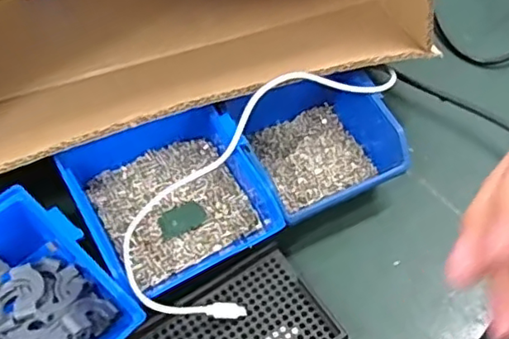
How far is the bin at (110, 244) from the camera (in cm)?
43.6
